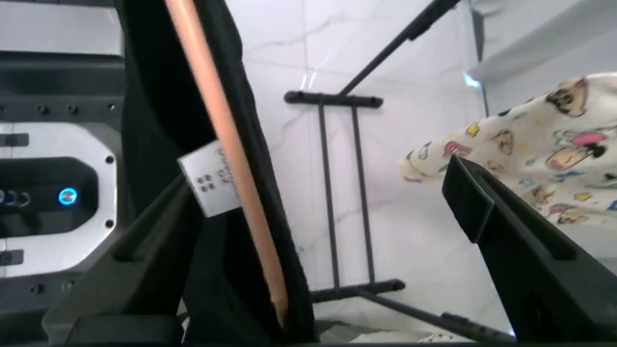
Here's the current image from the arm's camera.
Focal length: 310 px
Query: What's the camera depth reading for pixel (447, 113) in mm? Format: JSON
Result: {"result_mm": 1381}
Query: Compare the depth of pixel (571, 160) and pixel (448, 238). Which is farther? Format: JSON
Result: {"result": "pixel (448, 238)"}
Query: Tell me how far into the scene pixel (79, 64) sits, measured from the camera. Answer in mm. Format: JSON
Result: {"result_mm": 306}
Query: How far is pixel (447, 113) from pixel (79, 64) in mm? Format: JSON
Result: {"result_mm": 1384}
